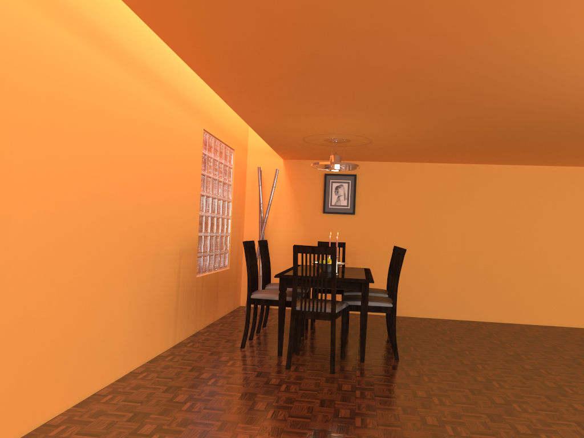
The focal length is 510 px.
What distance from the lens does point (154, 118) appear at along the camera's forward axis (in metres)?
3.25

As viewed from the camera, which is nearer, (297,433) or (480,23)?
(480,23)

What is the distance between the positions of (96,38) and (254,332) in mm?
2470

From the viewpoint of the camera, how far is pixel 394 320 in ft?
11.9

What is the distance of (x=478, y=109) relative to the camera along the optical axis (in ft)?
10.6

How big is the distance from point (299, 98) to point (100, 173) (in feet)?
4.19

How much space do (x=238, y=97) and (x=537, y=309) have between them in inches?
162

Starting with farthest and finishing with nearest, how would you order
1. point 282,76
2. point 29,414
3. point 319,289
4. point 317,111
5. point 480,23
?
point 319,289 > point 317,111 > point 282,76 > point 29,414 > point 480,23

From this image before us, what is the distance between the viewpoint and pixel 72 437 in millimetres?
2075

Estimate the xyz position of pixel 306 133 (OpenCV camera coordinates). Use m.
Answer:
(0.12, -0.72, 4.23)

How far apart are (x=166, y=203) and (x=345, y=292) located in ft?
5.48

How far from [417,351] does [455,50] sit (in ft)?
8.06

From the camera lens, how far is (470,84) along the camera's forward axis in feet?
8.91

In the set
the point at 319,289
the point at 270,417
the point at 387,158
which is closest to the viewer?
the point at 270,417

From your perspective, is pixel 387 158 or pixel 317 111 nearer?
pixel 317 111

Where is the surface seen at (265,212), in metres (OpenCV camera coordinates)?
(-0.31, -0.08, 5.85)

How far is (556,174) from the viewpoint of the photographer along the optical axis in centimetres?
544

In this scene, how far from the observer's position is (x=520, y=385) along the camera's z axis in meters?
3.12

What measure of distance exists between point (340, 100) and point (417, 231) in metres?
2.84

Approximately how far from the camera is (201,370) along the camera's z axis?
3.13 meters

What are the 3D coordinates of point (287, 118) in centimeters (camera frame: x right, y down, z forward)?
(-4, -74, 373)

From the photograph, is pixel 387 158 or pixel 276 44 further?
pixel 387 158

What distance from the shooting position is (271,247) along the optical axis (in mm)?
5830
